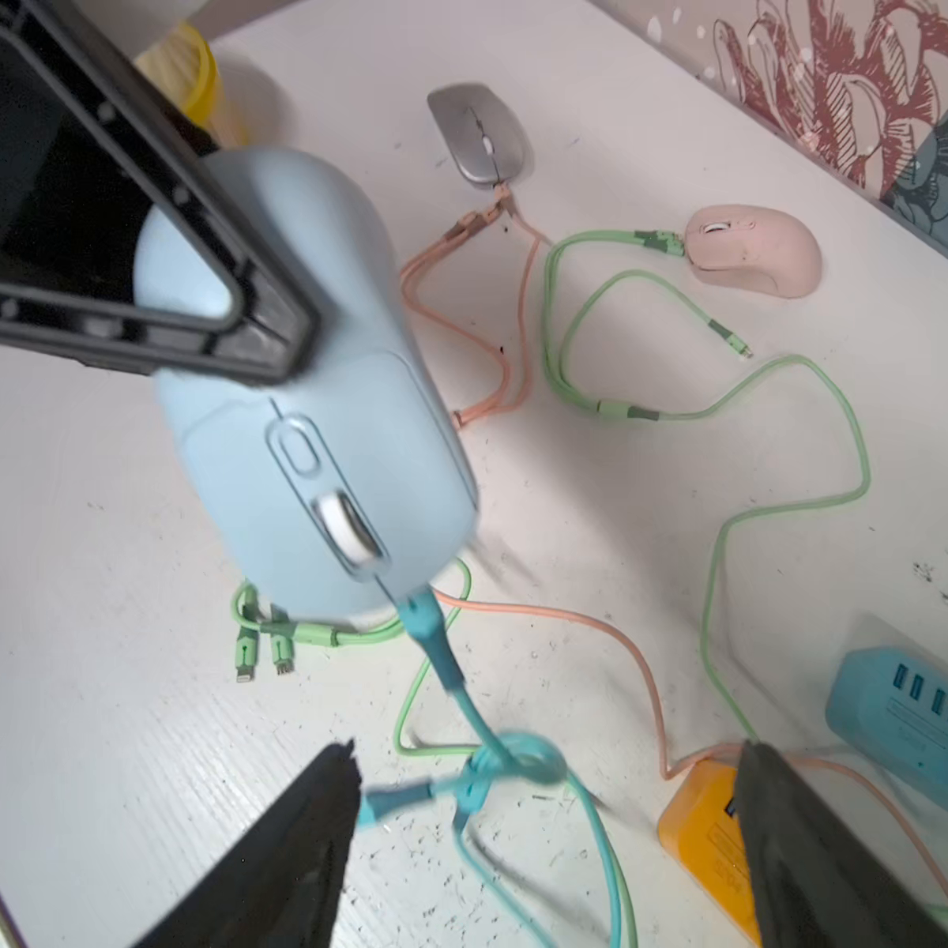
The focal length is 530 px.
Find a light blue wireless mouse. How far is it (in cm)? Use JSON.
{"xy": [327, 462], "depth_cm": 11.2}
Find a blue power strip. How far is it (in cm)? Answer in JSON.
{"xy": [907, 716], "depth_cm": 28.1}
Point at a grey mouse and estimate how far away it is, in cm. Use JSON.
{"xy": [480, 126], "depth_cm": 42.7}
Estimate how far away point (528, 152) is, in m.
0.455
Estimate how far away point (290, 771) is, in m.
0.277
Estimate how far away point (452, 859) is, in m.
0.268
